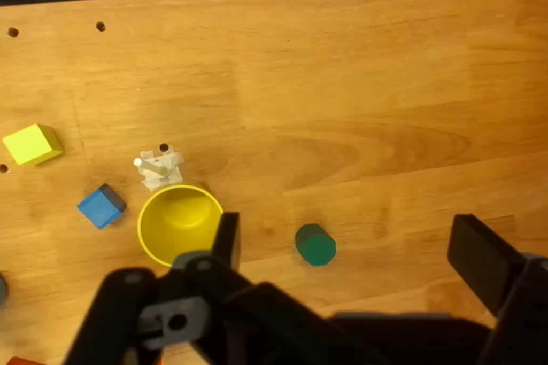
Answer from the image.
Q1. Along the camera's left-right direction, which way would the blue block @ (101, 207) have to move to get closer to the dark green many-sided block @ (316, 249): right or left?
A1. Right

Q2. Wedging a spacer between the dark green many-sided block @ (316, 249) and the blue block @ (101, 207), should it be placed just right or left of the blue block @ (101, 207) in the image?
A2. Right

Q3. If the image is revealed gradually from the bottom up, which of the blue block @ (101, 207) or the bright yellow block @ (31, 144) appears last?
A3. The bright yellow block

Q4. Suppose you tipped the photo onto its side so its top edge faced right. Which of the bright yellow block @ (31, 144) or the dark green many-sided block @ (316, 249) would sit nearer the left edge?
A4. The dark green many-sided block

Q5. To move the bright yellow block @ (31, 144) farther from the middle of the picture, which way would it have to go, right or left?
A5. Left

